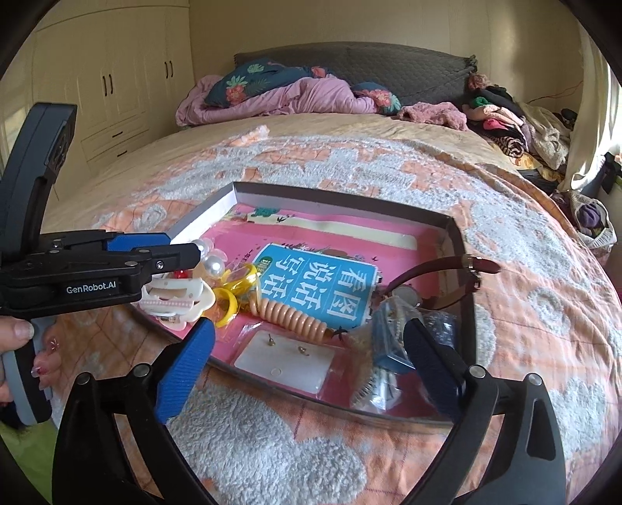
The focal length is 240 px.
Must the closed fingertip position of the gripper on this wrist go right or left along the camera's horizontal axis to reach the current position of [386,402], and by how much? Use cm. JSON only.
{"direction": "right", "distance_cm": 4.5}

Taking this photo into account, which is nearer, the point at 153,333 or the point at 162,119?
the point at 153,333

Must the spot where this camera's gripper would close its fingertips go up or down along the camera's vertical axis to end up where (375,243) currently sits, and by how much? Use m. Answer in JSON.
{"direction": "up", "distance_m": 0.049}

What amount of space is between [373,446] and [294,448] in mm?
52

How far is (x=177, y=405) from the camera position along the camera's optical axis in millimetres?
65

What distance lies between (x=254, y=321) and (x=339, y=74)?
2027 millimetres

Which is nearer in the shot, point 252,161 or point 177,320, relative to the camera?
point 177,320

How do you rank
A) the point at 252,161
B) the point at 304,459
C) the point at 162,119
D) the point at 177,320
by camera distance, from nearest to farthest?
the point at 304,459 → the point at 177,320 → the point at 252,161 → the point at 162,119

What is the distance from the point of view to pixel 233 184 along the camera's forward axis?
324mm

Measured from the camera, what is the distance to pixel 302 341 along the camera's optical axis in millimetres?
169

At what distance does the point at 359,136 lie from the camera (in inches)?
27.78

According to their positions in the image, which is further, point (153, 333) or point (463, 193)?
point (463, 193)

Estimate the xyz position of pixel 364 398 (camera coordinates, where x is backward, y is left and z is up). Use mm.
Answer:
(-120, -33, -85)

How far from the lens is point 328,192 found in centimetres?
28.8

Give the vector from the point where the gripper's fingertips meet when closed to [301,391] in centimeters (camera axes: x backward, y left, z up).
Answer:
(-0.6, 0.6, -5.0)

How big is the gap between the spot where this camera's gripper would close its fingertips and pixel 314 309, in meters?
0.069

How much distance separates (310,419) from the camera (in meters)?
0.134

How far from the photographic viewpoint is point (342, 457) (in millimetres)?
111

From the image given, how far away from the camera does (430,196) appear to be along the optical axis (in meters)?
0.363

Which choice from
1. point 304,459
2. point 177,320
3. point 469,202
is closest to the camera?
point 304,459

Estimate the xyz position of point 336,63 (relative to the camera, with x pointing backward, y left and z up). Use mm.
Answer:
(-1471, -226, 1554)

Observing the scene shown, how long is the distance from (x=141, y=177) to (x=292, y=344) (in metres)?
0.700

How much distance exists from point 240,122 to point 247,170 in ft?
3.129

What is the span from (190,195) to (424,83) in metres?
1.876

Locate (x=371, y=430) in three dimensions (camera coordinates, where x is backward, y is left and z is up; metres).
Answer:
(-0.123, -0.041, -0.116)

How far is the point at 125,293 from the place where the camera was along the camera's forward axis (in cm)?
8.9

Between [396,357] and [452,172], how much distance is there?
0.519 metres
